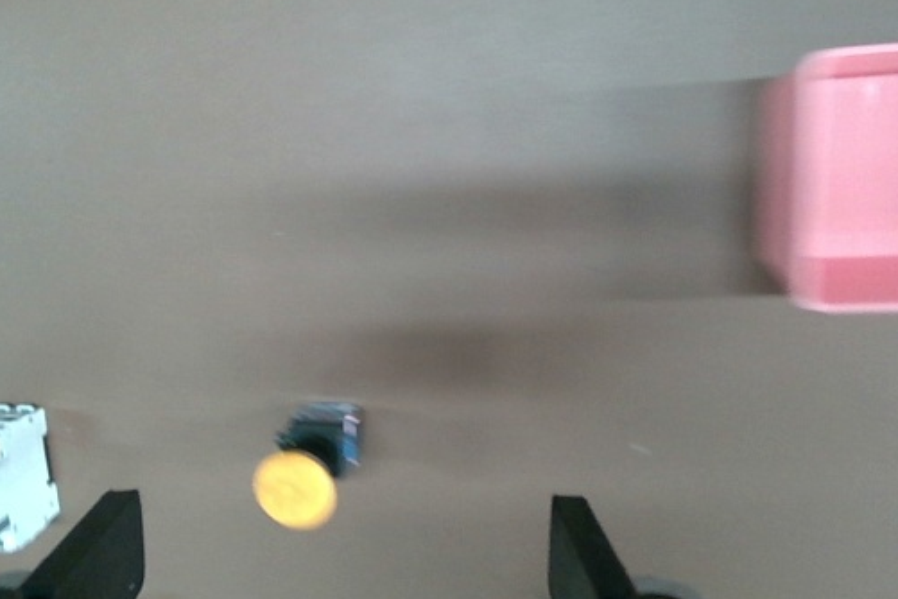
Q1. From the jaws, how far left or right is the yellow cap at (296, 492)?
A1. left by 0.037 meters

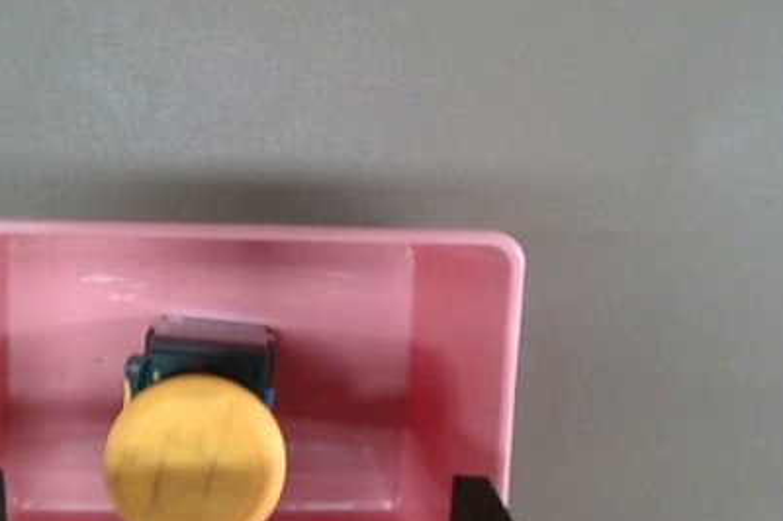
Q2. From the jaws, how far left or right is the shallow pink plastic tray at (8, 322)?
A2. left by 0.073 meters

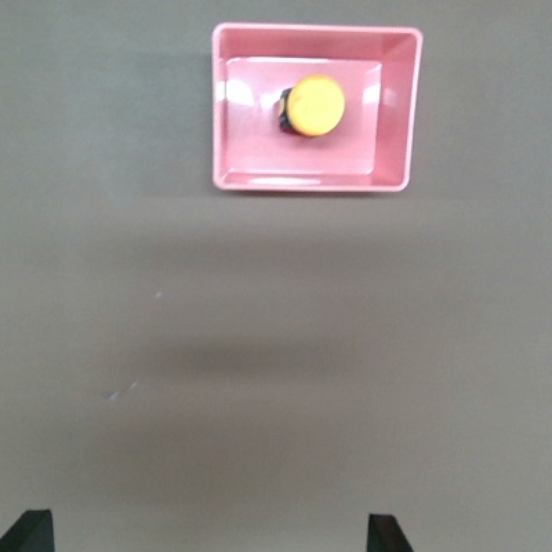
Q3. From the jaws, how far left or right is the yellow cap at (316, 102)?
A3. right by 0.058 meters

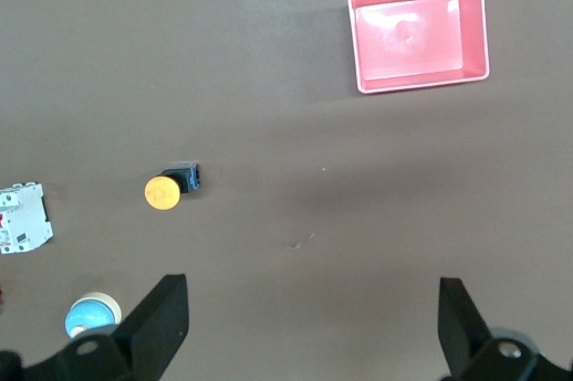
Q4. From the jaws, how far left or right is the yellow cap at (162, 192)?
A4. left by 0.189 meters

